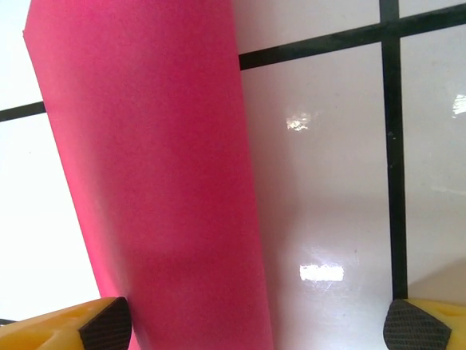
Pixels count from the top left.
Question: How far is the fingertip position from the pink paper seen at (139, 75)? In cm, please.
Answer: 7.2

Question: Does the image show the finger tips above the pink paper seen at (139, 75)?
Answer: no

